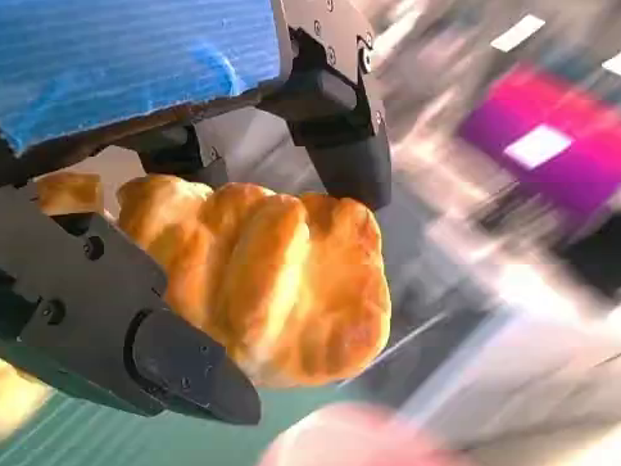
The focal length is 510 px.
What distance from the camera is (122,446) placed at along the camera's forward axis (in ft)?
1.030

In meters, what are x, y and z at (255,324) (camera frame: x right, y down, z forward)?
(-0.013, 0.021, 0.118)

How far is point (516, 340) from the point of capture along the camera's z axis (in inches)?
46.97

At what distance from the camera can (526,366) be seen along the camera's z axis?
133.4 centimetres

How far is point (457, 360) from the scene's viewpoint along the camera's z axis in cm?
110.2

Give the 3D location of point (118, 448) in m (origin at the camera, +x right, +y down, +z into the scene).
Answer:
(-0.120, 0.135, 0.310)

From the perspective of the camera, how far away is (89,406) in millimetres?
322

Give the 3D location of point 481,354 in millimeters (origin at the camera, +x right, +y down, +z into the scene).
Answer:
(384, 274, 1145)

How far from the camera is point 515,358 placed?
4.141ft

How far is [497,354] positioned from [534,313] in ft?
0.426

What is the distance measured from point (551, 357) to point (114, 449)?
1.335 m

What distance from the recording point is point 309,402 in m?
0.487

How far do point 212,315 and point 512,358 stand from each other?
4.206 ft

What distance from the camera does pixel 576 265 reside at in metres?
1.650

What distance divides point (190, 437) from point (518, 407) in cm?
140.7

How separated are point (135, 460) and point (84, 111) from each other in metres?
0.311

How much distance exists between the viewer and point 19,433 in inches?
10.88
